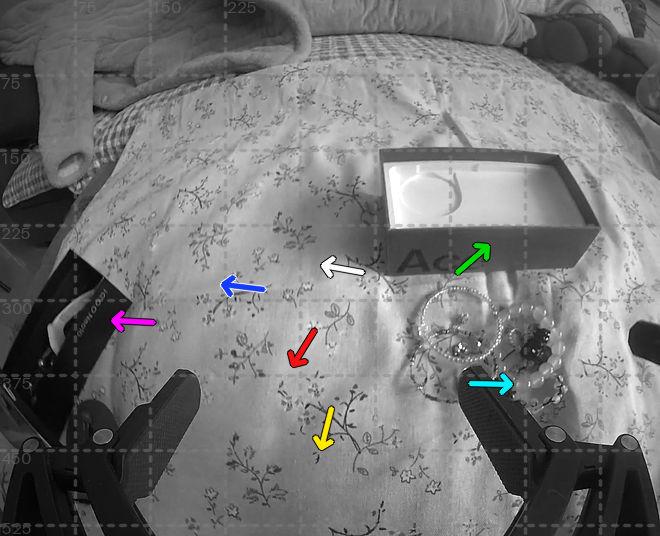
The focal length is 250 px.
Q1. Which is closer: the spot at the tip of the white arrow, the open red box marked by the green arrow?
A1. The open red box marked by the green arrow, it seems.

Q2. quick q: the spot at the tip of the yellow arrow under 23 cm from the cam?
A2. Yes.

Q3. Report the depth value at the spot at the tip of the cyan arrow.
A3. Depth: 17.4 cm.

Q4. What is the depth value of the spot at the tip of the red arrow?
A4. Close to 20.4 cm.

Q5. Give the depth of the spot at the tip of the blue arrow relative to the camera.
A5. Roughly 24.4 cm from the viewpoint.

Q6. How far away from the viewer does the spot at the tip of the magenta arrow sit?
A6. Roughly 24.2 cm.

